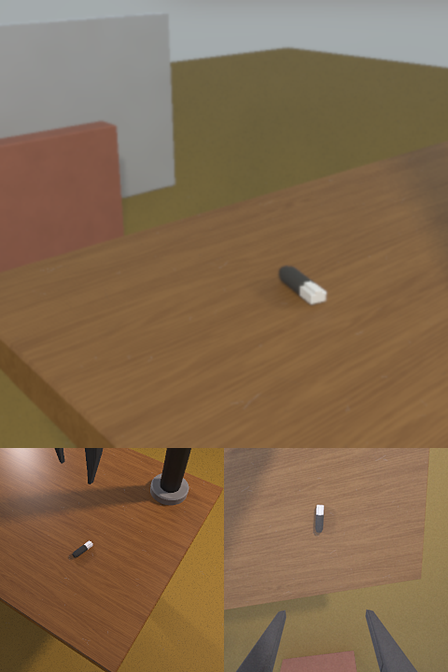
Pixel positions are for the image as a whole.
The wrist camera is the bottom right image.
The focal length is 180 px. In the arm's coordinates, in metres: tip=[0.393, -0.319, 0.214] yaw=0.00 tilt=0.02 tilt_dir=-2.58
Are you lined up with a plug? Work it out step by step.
Plug: pixel (320, 518)
Spot straight below the gripper: (326, 519)
Gap right in the image ≈ -0.012 m
Gap up in the image ≈ 0.004 m
Image right, in the arm's axes = (cos(yaw), sin(yaw)) = (cos(0.00), sin(0.00)) = (1.000, 0.000)
Image up, in the arm's axes = (-sin(yaw), cos(yaw)) = (0.000, 1.000)
Move = gap right × image right + gap up × image up = -0.012 × (1.000, 0.000) + 0.004 × (0.000, 1.000) = (-0.012, 0.004) m
Target = tip + move = (0.393, -0.319) + (-0.012, 0.004) = (0.381, -0.315) m
Length of the move = √((-0.012)² + 0.004²) = 0.013 m
Lined up (within 0.02 m)? 0.013 < 0.02, so yes
